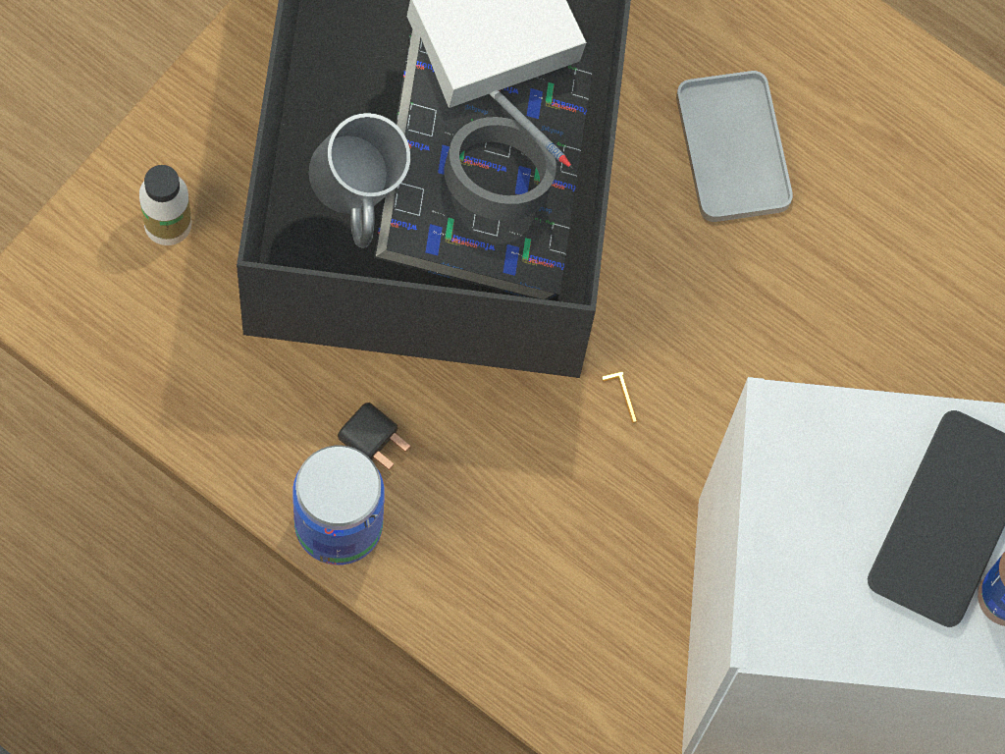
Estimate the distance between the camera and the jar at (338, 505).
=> 2.41 m
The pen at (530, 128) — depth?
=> 2.50 m
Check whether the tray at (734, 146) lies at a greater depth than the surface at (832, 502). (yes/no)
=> yes
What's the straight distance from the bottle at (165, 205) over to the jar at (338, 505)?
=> 0.32 m
